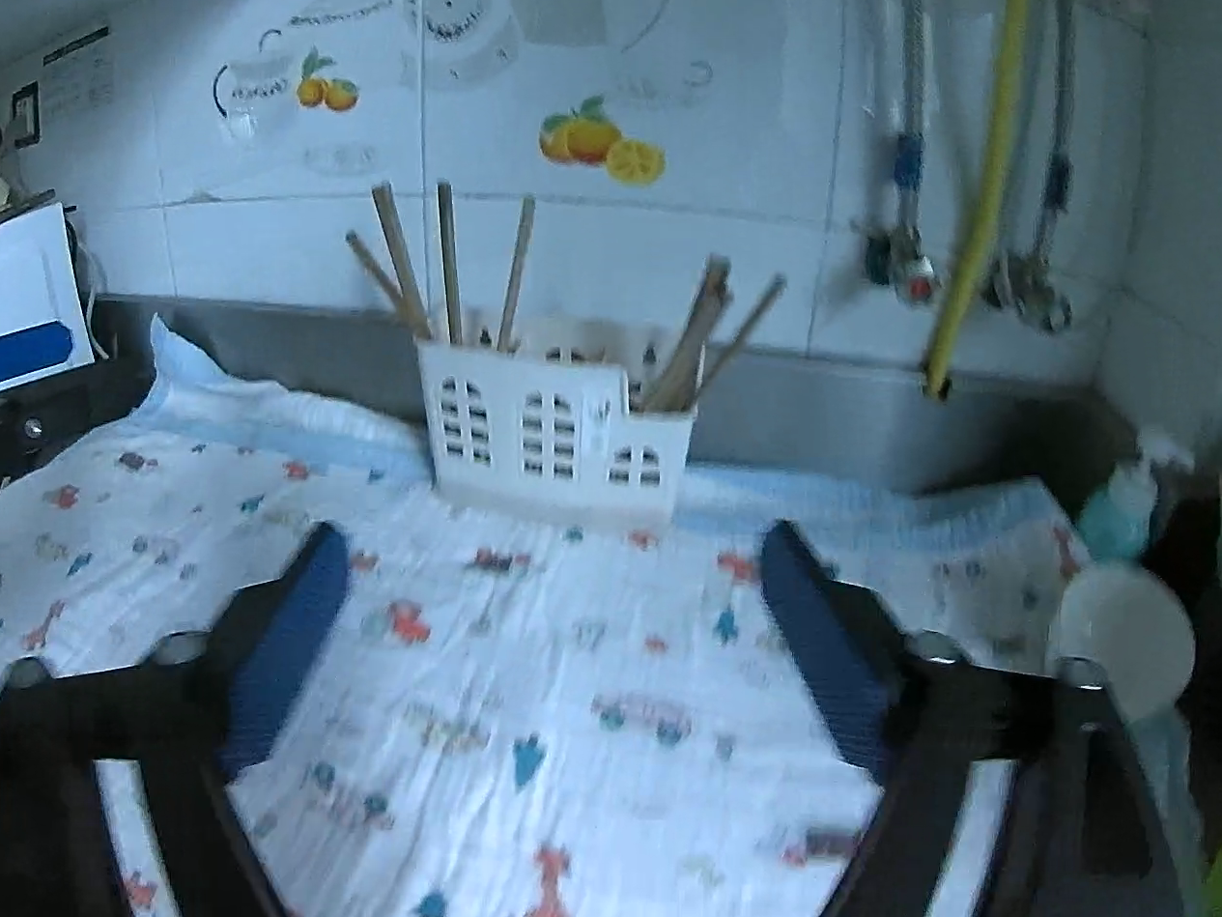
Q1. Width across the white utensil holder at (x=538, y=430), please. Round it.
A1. Roughly 0.19 m.

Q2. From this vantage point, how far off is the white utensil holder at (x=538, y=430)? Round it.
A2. Roughly 0.40 m.

